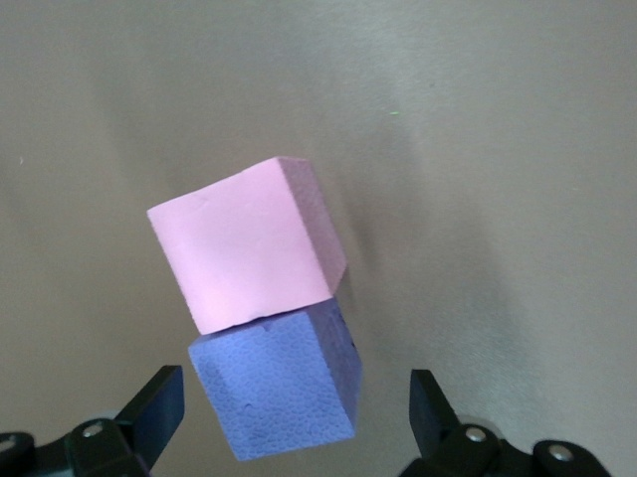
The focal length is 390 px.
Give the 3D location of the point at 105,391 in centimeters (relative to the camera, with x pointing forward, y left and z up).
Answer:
(25.7, 14.6, -10.0)

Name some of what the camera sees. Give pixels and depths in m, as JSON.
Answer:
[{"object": "pink cube", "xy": [244, 258], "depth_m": 0.157}, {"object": "purple cube", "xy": [280, 384], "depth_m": 0.166}]

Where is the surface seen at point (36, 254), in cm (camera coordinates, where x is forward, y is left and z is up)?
(24.6, 18.3, -0.8)

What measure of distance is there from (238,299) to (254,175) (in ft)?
0.17

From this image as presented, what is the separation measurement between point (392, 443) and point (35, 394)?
0.808 feet

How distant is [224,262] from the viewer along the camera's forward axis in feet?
0.52

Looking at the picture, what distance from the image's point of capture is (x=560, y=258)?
19.3cm

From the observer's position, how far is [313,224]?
0.543ft

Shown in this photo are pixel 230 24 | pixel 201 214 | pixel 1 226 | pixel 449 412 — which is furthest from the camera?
pixel 1 226

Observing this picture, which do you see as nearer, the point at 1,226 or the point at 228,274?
the point at 228,274

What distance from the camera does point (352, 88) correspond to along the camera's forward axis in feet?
0.64

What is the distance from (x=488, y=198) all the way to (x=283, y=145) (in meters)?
0.11

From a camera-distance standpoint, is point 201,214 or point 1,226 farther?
point 1,226

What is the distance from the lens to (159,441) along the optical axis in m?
0.13

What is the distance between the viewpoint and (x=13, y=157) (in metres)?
0.23

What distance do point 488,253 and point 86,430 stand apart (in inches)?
7.22

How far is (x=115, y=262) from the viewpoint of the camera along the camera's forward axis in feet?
0.78

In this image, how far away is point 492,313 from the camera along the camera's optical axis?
20.4 cm
